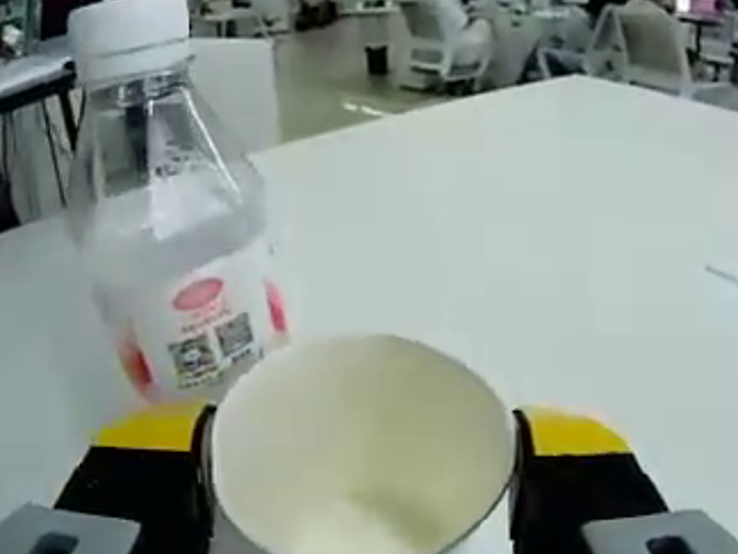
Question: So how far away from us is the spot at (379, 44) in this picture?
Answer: 4.67 m

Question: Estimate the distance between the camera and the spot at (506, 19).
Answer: 2.90 m

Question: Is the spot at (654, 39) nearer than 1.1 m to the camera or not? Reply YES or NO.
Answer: NO

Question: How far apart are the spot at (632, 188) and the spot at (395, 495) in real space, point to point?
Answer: 0.41 m

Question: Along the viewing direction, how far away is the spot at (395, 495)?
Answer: 0.10 m

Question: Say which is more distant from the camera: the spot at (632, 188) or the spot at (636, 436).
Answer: The spot at (632, 188)

